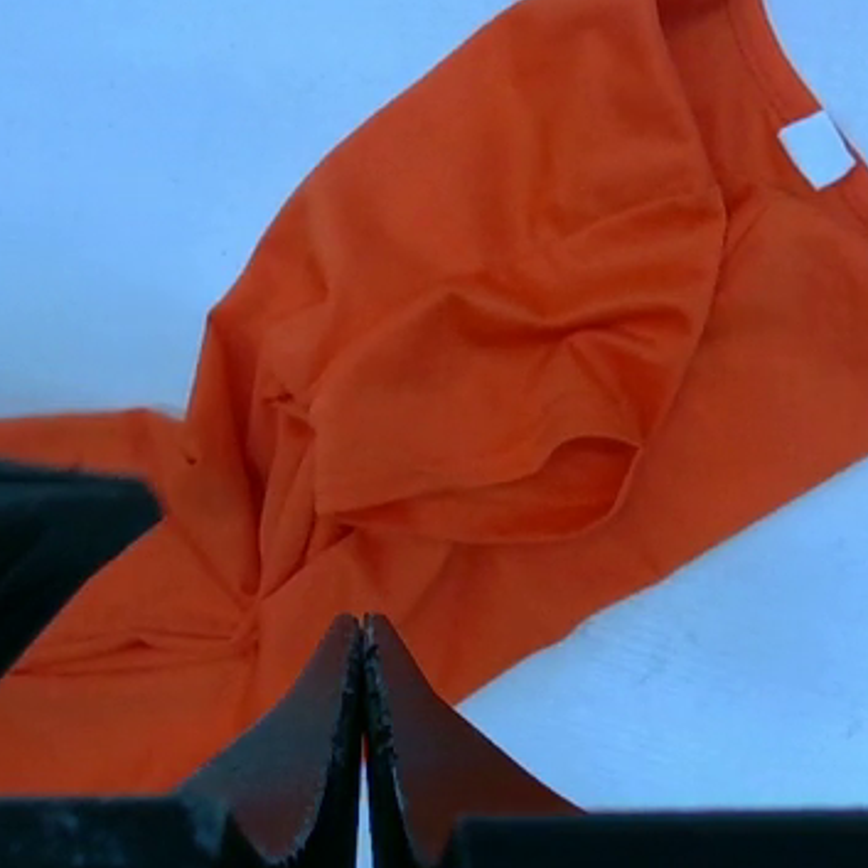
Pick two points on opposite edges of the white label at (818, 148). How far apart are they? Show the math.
True span ~ 2.4 cm
Endpoints: (800, 122), (837, 177)
Apparent span = sqrt((837 - 800)**2 + (177 - 122)**2) = 66 px
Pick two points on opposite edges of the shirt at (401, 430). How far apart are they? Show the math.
True span ~ 21.0 cm
Endpoints: (271, 224), (539, 650)
Apparent span = sqrt((539 - 271)**2 + (650 - 224)**2) = 503 px
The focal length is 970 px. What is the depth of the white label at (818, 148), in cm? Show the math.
Depth = focal length * true span / apparent span = 970 * 2.4 / 66 = 35.3 cm
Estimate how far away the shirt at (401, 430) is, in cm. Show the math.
Depth = focal length * true span / apparent span = 970 * 21.0 / 503 = 40.5 cm
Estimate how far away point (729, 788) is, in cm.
37.1
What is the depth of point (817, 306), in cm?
33.1
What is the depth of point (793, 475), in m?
0.350
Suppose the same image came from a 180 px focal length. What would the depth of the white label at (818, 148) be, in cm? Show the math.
Depth = focal length * true span / apparent span = 180 * 2.4 / 66 = 6.5 cm
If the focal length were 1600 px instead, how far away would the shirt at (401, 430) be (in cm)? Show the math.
Depth = focal length * true span / apparent span = 1600 * 21.0 / 503 = 66.8 cm
